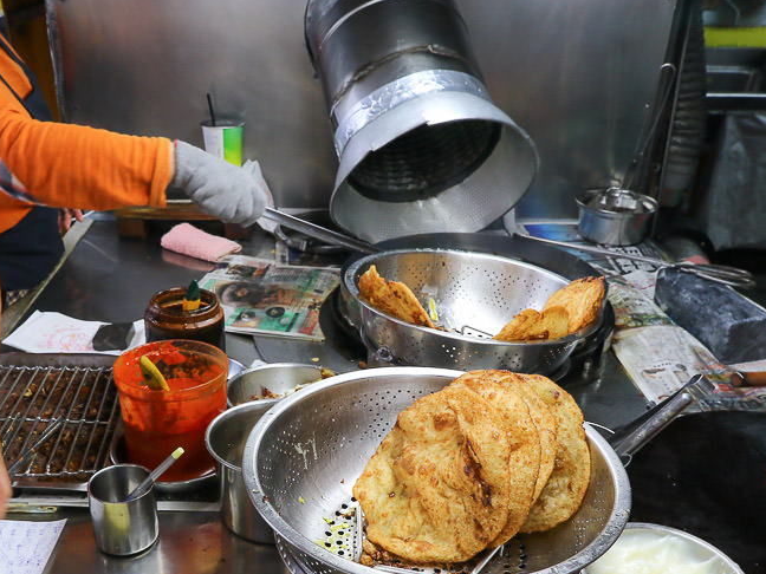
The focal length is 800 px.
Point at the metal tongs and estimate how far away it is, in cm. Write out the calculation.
Location: (687, 266)
Edges: (519, 235), (753, 280)
Apparent span = sqrt((753 - 519)^2 + (280 - 235)^2) = 238 px
True span ≈ 36.6 cm
Distance from the camera = focal length * true span / apparent span = 800 * 36.6 / 238 = 123.0 cm
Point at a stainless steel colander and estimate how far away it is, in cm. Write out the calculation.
Location: (331, 520)
Edges: (246, 449), (594, 559)
Apparent span = sqrt((594 - 246)^2 + (559 - 449)^2) = 365 px
True span ≈ 31.8 cm
Distance from the camera = focal length * true span / apparent span = 800 * 31.8 / 365 = 69.7 cm
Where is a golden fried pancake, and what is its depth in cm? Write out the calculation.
Location: (428, 489)
Edges: (410, 405), (443, 562)
Apparent span = sqrt((443 - 410)^2 + (562 - 405)^2) = 160 px
True span ≈ 13.5 cm
Distance from the camera = focal length * true span / apparent span = 800 * 13.5 / 160 = 67.5 cm
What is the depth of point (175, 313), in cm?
93.4
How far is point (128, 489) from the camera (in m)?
0.76
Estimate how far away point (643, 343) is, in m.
1.18
